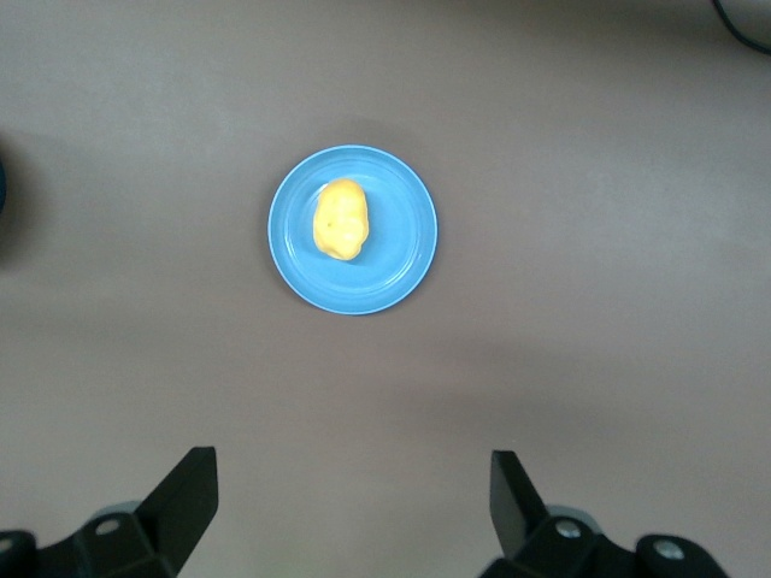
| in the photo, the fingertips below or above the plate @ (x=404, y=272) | below |
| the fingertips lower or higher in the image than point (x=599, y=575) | higher |
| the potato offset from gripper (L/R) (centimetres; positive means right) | -3.7 |
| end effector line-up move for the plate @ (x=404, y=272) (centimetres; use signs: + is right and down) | (3.4, -3.5) |
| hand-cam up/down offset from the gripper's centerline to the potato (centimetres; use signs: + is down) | -9.7 |
